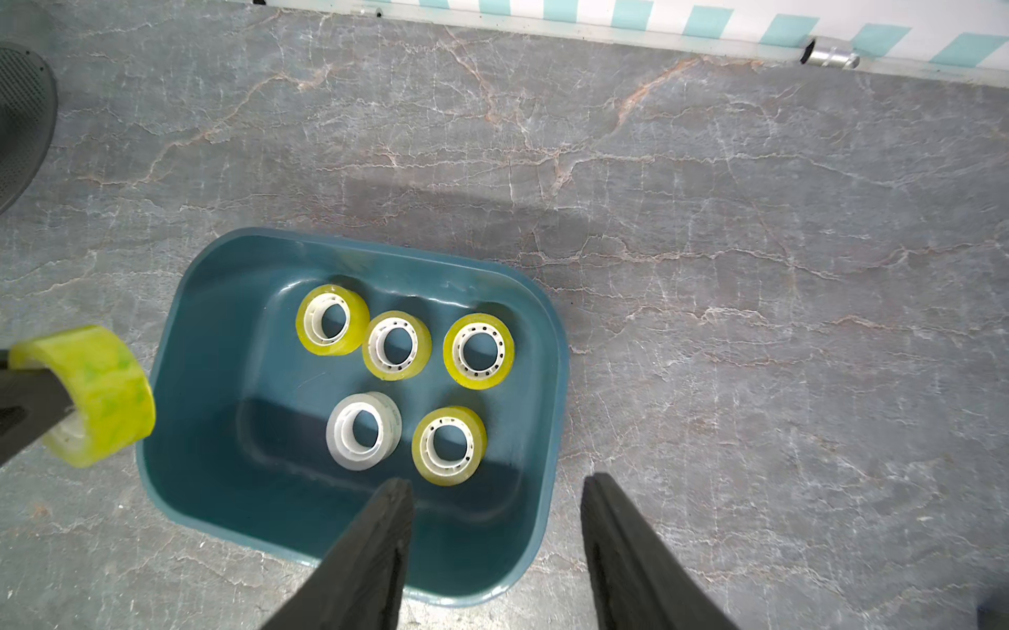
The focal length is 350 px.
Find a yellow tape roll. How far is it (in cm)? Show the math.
Position in the image: (327, 296)
Edges: (298, 312), (365, 330)
Size in the image = sqrt((365 - 298)^2 + (330 - 312)^2) = 69 px
Physical size ≈ 5.0 cm
Depth = focal length * physical size / size in the image = 350 * 5.0 / 69 = 25.4 cm
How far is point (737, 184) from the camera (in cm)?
25.1
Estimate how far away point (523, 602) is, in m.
0.225
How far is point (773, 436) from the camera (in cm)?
22.3
